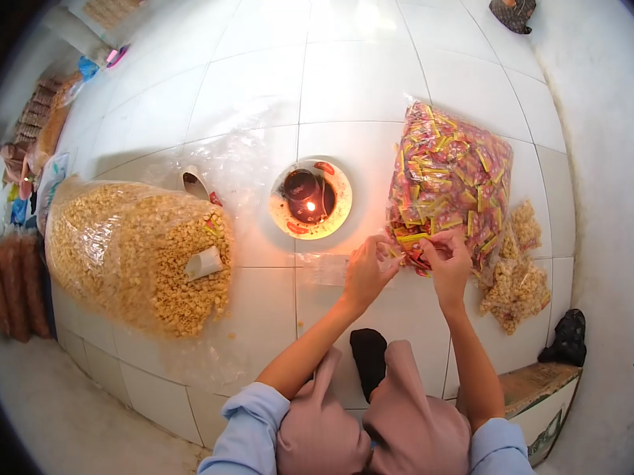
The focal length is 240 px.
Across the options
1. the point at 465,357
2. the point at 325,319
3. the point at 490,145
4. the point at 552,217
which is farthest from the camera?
the point at 552,217

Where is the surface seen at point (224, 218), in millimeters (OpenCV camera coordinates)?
(-237, -49, 591)

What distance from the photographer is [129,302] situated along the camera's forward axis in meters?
0.506

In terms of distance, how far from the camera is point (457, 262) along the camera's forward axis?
11.60 inches

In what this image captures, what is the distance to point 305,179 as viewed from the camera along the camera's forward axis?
0.531 metres

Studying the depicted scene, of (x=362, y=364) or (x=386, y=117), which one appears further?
(x=386, y=117)

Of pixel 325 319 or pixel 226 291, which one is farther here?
pixel 226 291

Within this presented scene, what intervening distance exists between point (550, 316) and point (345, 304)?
2.341 ft

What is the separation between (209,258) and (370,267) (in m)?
0.380

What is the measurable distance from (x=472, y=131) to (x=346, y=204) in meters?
0.363

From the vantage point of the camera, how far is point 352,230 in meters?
0.605

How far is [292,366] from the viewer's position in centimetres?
30.3

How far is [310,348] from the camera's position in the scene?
13.15 inches

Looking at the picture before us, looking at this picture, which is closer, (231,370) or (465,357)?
(465,357)

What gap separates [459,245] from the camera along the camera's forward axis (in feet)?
0.991

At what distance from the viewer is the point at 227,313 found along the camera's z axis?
56.4 centimetres

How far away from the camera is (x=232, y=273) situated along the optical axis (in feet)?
1.887

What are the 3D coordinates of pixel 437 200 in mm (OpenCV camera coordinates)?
(263, -85, 486)

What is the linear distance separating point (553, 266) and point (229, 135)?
3.466ft

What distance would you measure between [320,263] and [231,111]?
0.564 meters

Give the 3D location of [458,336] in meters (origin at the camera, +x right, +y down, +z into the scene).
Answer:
(0.200, 0.142, 0.284)

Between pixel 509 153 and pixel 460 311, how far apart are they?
1.539ft

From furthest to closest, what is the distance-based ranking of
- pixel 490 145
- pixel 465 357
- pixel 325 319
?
1. pixel 490 145
2. pixel 325 319
3. pixel 465 357
